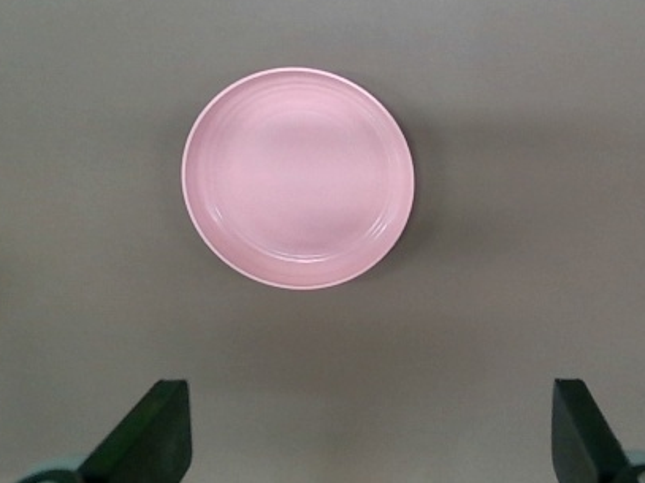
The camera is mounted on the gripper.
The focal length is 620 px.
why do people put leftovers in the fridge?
the cold slows down the germs that make food go bad.
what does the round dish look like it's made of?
it looks like smooth, shiny plastic or glazed ceramic.
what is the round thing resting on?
a plain greyish surface
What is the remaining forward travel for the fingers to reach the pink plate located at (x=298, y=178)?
387 mm
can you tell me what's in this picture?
an empty pink plate sits on a plain greyish surface, with two dark gripper fingers at the bottom corners.
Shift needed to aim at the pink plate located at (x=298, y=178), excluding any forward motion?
left by 92 mm; up by 13 mm
